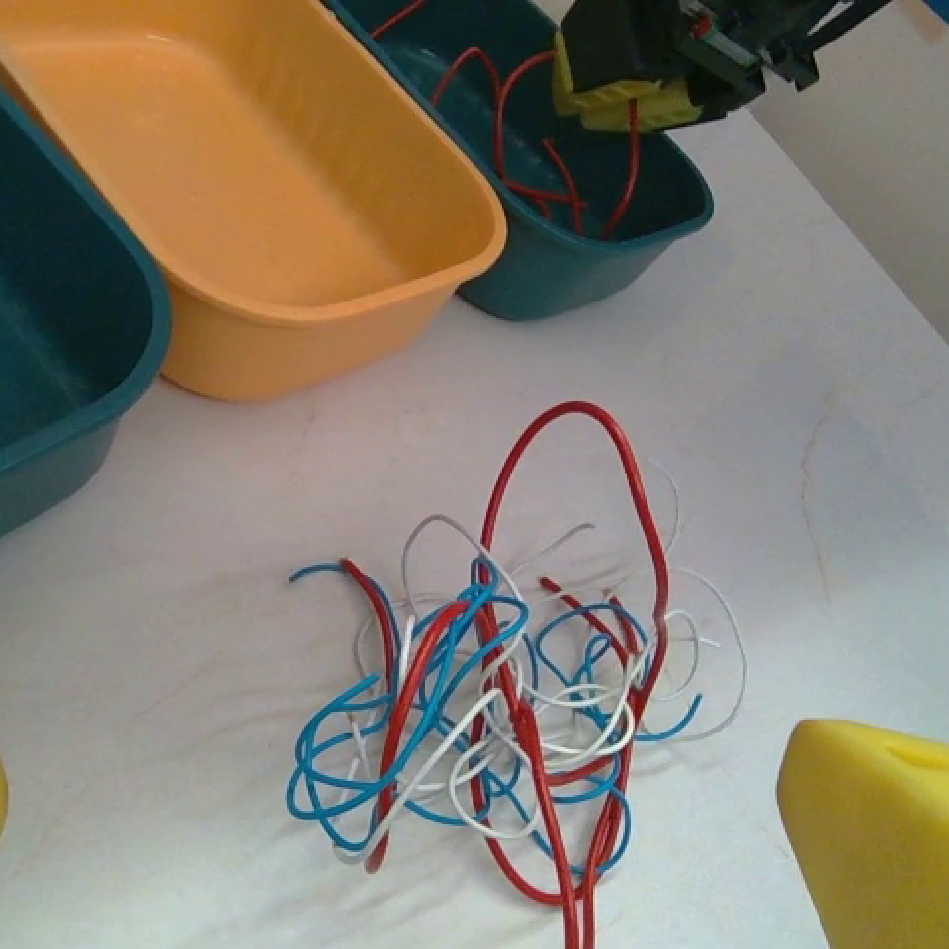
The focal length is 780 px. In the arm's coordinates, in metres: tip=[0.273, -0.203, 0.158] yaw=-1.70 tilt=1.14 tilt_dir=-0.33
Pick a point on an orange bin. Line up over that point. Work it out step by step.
Orange bin: at (311, 218)
Spot straight below the gripper: (167, 921)
Offset right in the picture ≈ 0.018 m
Offset up in the picture ≈ 0.293 m
Picture right, in the arm's axes = (cos(yaw), sin(yaw)) = (cos(-1.70), sin(-1.70)) = (-0.129, -0.992)
Picture up, in the arm's axes = (-sin(yaw), cos(yaw)) = (0.992, -0.129)
Move = offset right · picture right + offset up · picture up = 0.018 · (-0.129, -0.992) + 0.293 · (0.992, -0.129) = (0.288, -0.056) m
Target = tip + move = (0.273, -0.203) + (0.288, -0.056) = (0.561, -0.259) m
Length of the move = √(0.288² + (-0.056)²) = 0.293 m
Lined up before the move (within 0.02 m)? 0.293 ≥ 0.02, so no
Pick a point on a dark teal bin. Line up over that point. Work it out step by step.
Dark teal bin: at (548, 271)
Spot straight below the gripper: (167, 921)
Offset right in the picture ≈ 0.121 m
Offset up in the picture ≈ 0.258 m
Picture right, in the arm's axes = (cos(yaw), sin(yaw)) = (cos(-1.70), sin(-1.70)) = (-0.129, -0.992)
Picture up, in the arm's axes = (-sin(yaw), cos(yaw)) = (0.992, -0.129)
Move = offset right · picture right + offset up · picture up = 0.121 · (-0.129, -0.992) + 0.258 · (0.992, -0.129) = (0.240, -0.153) m
Target = tip + move = (0.273, -0.203) + (0.240, -0.153) = (0.513, -0.356) m
Length of the move = √(0.240² + (-0.153)²) = 0.285 m
Lined up before the move (within 0.02 m)? 0.285 ≥ 0.02, so no
